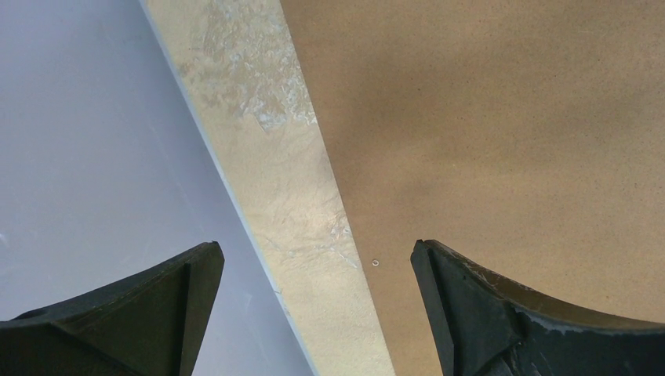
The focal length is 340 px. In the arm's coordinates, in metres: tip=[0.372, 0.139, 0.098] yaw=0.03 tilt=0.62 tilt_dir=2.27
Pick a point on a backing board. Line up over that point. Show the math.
Backing board: pixel (501, 133)
Going straight down, the gripper lands at: (374, 191)
Offset right in the picture ~ 0.068 m
Offset up in the picture ~ 0.042 m
Picture right, in the arm's axes = (cos(yaw), sin(yaw)) = (cos(0.03), sin(0.03)) = (1.000, 0.030)
Picture up, in the arm's axes = (-sin(yaw), cos(yaw)) = (-0.030, 1.000)
Move = offset right * picture right + offset up * picture up = 0.068 * (1.000, 0.030) + 0.042 * (-0.030, 1.000) = (0.067, 0.044) m
Goal = tip + move = (0.372, 0.139) + (0.067, 0.044) = (0.439, 0.183) m
Length of the move = sqrt(0.067**2 + 0.044**2) = 0.080 m
Lined up to begin with (within 0.02 m)? 0.080 >= 0.02, so no
